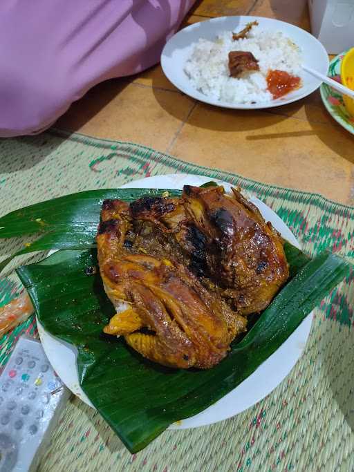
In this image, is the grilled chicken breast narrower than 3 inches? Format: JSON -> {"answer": false}
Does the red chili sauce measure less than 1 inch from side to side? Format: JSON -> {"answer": false}
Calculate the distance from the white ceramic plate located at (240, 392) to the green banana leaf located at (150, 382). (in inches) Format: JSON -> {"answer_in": 3.0}
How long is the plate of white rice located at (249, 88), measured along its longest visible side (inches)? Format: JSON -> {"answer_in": 9.2}
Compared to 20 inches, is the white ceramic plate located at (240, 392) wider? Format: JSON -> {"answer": false}
